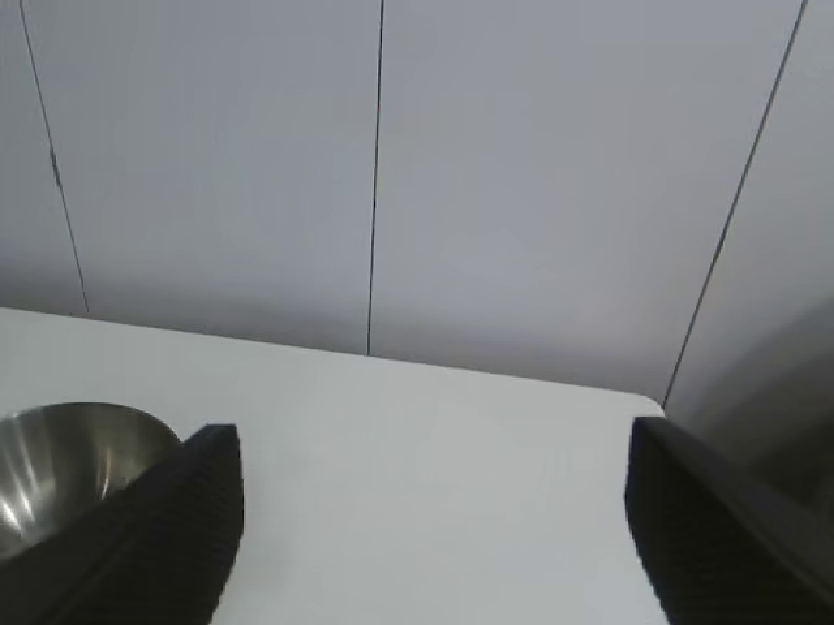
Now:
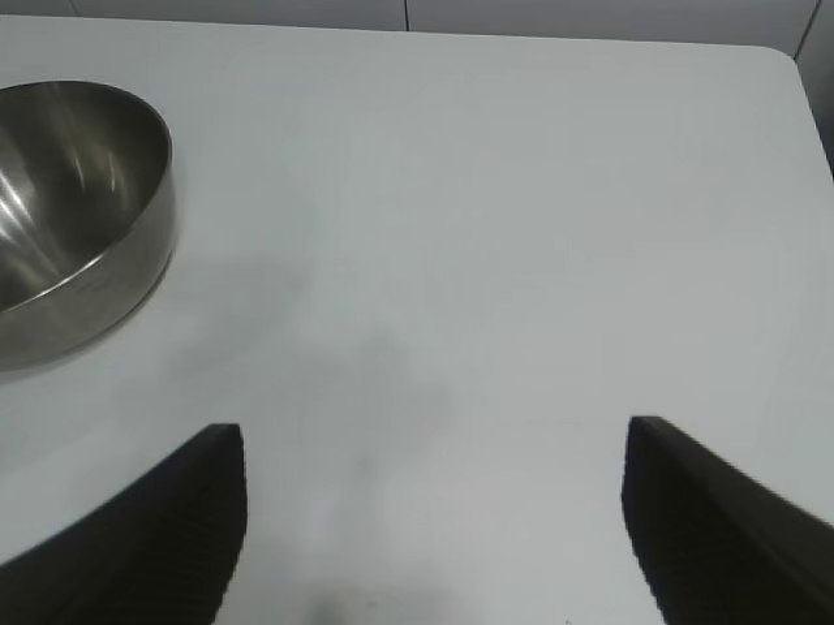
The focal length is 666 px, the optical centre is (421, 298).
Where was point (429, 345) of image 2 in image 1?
out of view
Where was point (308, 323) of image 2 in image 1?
out of view
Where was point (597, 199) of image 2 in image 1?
[490, 523]
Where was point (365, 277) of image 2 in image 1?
[302, 592]
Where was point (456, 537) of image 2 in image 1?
out of view
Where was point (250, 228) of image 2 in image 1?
hidden
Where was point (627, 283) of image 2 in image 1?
[514, 602]
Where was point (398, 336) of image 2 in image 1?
out of view
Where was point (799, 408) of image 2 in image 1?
out of view
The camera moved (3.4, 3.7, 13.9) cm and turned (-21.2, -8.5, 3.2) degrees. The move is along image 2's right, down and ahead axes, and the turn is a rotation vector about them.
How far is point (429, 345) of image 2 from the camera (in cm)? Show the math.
In image 1: out of view, so can't triangulate
Depth by eye ≈ 38.7 cm
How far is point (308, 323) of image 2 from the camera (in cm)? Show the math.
In image 1: out of view, so can't triangulate
Depth by eye ≈ 39.7 cm
